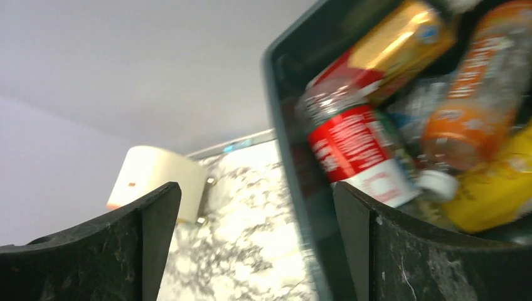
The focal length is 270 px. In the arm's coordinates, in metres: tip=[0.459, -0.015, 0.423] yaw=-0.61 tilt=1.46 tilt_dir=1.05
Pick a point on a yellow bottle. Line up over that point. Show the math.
Yellow bottle: at (492, 200)
Where the gripper would land: (331, 221)
Offset right in the image ≈ 0.101 m
Offset up in the image ≈ 0.022 m
Image right, in the arm's axes = (cos(yaw), sin(yaw)) = (cos(-0.61), sin(-0.61)) = (0.820, -0.573)
Image up, in the arm's axes = (-sin(yaw), cos(yaw)) = (0.573, 0.820)
Move = offset right · image right + offset up · image up = 0.101 · (0.820, -0.573) + 0.022 · (0.573, 0.820) = (0.095, -0.040) m
Goal = tip + move = (0.459, -0.015) + (0.095, -0.040) = (0.554, -0.055) m
Distance to move = √(0.095² + (-0.040)²) = 0.103 m
Lined up before moving (within 0.02 m)? 0.103 ≥ 0.02, so no
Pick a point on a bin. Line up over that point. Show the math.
Bin: at (337, 21)
Where the gripper would land: (331, 221)
Offset right in the image ≈ 0.040 m
Offset up in the image ≈ 0.208 m
Image right, in the arm's axes = (cos(yaw), sin(yaw)) = (cos(-0.61), sin(-0.61)) = (0.820, -0.573)
Image up, in the arm's axes = (-sin(yaw), cos(yaw)) = (0.573, 0.820)
Move = offset right · image right + offset up · image up = 0.040 · (0.820, -0.573) + 0.208 · (0.573, 0.820) = (0.152, 0.148) m
Goal = tip + move = (0.459, -0.015) + (0.152, 0.148) = (0.611, 0.133) m
Distance to move = √(0.152² + 0.148²) = 0.212 m
Lined up before moving (within 0.02 m)? 0.212 ≥ 0.02, so no
